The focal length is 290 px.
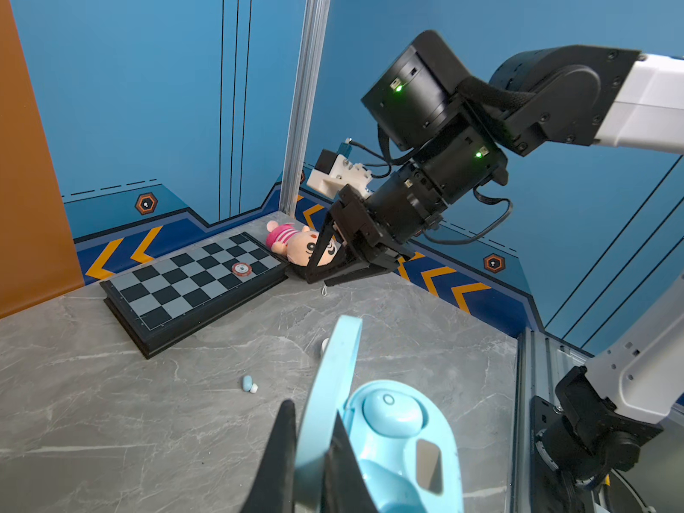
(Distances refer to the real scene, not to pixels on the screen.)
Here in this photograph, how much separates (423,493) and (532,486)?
1.544 ft

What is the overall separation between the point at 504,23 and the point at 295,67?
0.471m

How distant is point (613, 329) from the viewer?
66.9cm

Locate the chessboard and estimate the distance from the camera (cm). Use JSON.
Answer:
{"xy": [192, 280], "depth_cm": 50.9}

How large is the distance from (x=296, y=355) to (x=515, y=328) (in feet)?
1.846

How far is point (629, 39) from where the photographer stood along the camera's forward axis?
521 mm

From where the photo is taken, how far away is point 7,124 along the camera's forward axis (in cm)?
32.7

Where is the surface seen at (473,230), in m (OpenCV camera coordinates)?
(0.308, -0.060, 0.730)

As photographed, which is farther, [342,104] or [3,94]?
[342,104]

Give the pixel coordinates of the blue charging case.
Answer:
(401, 444)

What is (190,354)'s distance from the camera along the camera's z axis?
43.2 cm

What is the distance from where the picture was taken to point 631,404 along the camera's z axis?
374mm

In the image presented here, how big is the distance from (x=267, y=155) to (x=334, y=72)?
274mm

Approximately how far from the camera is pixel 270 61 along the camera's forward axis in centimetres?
67.4

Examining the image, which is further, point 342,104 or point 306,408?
point 342,104

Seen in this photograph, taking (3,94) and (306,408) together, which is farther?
(3,94)

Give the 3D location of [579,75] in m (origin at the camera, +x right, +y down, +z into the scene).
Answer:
(0.154, -0.112, 0.207)

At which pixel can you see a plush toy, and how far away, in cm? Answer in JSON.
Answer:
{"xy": [299, 242], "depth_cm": 63.0}

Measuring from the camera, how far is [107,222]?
49.3 cm

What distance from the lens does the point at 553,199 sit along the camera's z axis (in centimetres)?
63.8
